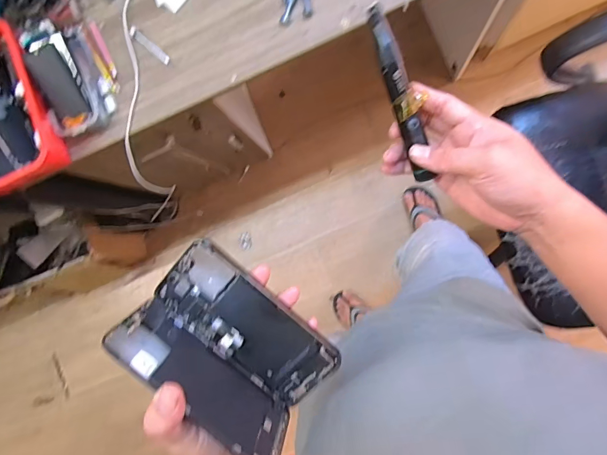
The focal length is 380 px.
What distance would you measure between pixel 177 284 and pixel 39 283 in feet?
3.97

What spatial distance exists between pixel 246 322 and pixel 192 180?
1.19 m

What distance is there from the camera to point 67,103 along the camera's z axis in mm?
734

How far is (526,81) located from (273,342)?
131.7 centimetres

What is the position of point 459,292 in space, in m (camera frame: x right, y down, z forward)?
(0.218, 0.091, 0.533)

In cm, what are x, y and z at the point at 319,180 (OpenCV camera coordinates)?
(6.0, -17.3, 141.3)

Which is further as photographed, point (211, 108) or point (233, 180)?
point (233, 180)

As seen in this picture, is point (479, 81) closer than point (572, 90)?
No

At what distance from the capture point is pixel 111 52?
0.77m

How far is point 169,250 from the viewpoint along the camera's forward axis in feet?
5.13

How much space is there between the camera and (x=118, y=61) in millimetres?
770

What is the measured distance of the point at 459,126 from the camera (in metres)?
0.35

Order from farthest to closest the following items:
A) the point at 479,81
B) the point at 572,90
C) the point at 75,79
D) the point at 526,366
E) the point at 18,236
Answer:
the point at 479,81 > the point at 18,236 > the point at 572,90 > the point at 75,79 > the point at 526,366

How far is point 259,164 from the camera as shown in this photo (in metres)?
1.45

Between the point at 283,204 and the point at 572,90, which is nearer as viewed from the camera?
the point at 572,90

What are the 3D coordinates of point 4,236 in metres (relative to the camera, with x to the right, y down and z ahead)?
(-1.034, 0.030, 1.321)

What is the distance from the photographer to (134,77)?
0.77 m

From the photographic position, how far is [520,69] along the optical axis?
1.30 metres

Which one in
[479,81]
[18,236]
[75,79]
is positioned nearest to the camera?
[75,79]

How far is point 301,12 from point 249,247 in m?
0.92

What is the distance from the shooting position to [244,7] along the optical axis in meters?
0.73

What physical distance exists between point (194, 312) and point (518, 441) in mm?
250

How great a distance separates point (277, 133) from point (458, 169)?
1147 millimetres
